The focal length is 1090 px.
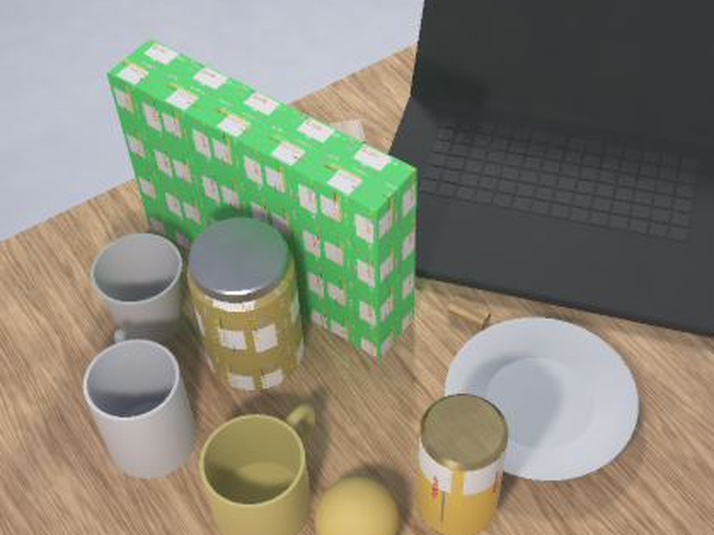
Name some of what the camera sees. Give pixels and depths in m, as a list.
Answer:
- cup (140, 280): 1.026 m
- block (469, 312): 1.013 m
- mug (137, 391): 0.949 m

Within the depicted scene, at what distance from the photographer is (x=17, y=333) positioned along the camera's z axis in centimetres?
102.4

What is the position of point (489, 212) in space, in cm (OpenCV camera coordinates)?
(13.1, -5.4, 108.5)

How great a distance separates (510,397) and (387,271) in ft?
0.536

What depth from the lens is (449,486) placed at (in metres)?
0.813

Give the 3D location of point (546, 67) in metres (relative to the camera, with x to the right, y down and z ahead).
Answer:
(0.197, -0.208, 1.150)

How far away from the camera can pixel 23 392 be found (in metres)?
0.982

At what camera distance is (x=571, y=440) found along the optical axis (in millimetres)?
931

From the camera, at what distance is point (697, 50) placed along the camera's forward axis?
1109mm

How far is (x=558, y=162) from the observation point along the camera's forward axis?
1.122m

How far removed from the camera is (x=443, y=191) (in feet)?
3.616

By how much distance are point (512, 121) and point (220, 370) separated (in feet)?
1.394

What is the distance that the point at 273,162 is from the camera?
0.878 m

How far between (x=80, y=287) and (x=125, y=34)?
1.482 meters

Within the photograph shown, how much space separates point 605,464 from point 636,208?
0.955 feet
